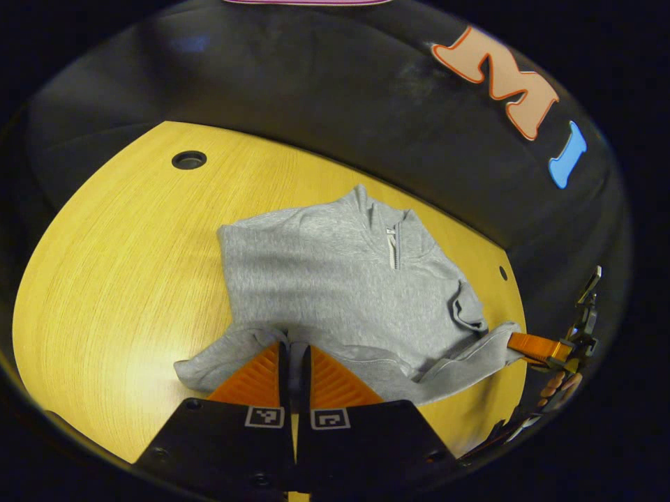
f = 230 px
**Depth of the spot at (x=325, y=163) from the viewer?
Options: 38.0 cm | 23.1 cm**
38.0 cm

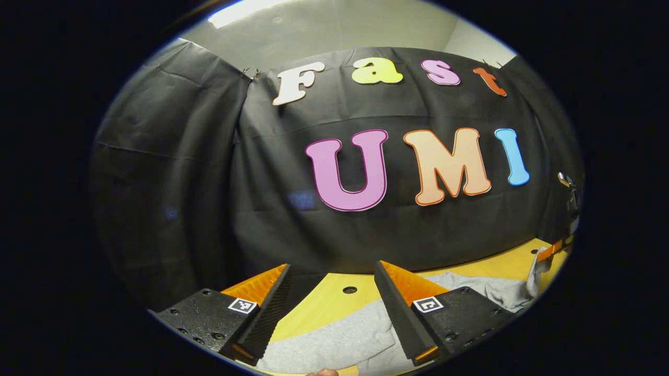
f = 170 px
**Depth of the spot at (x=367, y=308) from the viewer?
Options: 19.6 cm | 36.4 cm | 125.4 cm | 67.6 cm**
36.4 cm

